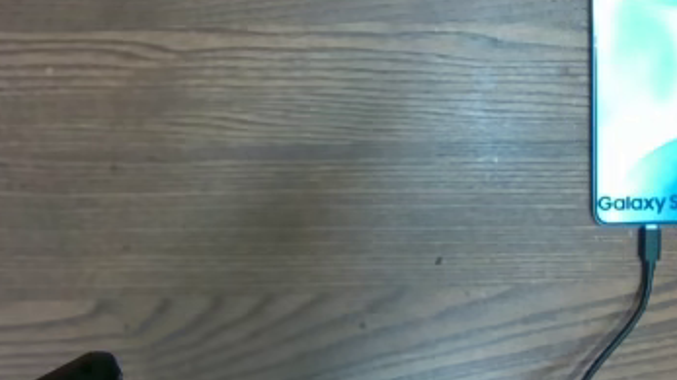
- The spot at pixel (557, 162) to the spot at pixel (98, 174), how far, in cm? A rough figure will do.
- 28 centimeters
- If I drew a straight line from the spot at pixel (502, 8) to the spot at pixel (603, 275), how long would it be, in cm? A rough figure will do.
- 18 centimeters
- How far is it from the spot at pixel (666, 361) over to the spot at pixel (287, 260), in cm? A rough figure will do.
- 25 centimeters
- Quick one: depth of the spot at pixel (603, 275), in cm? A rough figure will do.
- 38 centimeters
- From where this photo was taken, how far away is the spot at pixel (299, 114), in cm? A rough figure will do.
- 39 centimeters
